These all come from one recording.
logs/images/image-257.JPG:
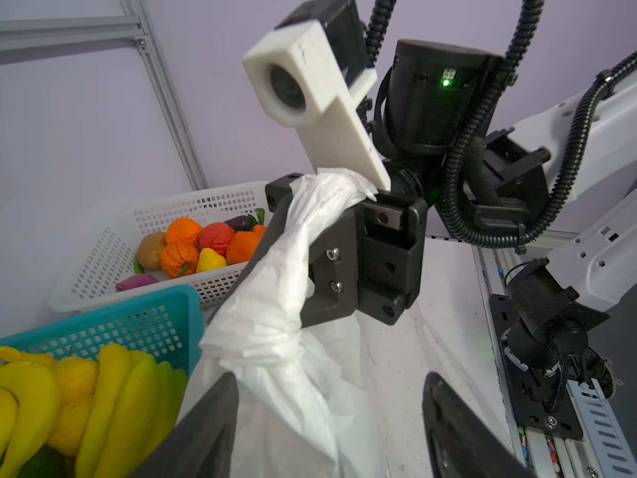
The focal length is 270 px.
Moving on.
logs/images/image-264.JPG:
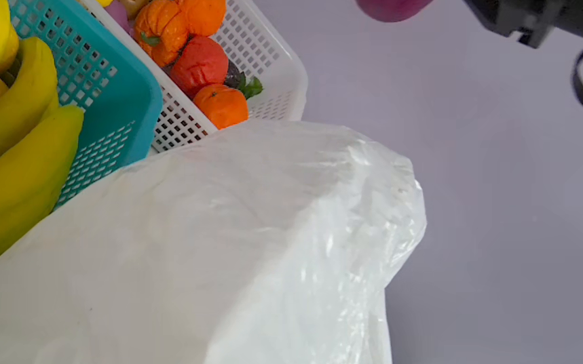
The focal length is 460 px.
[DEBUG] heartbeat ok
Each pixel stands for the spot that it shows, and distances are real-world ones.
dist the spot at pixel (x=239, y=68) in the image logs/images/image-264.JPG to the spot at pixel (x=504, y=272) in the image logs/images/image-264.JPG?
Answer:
0.436 meters or so.
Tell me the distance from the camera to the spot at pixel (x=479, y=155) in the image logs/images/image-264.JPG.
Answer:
Roughly 0.704 meters from the viewpoint.
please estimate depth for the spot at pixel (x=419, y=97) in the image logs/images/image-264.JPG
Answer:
It's roughly 0.722 meters from the lens.
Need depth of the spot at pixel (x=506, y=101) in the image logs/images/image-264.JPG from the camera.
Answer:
0.681 meters, roughly.
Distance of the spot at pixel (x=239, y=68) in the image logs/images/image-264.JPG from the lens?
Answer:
Depth: 0.692 meters.
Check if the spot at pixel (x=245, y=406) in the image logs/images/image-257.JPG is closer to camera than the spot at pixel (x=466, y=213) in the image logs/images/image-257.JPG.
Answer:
yes
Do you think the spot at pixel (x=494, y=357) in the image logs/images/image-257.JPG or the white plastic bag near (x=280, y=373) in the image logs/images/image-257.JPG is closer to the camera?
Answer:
The white plastic bag near (x=280, y=373) in the image logs/images/image-257.JPG, by the look of it.
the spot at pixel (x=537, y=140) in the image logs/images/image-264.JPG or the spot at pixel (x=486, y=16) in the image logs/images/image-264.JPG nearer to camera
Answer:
The spot at pixel (x=486, y=16) in the image logs/images/image-264.JPG is the nearer one.
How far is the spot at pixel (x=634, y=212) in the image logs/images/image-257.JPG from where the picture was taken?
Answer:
About 0.238 meters.
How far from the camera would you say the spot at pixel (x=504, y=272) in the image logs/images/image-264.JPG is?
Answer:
0.717 meters.
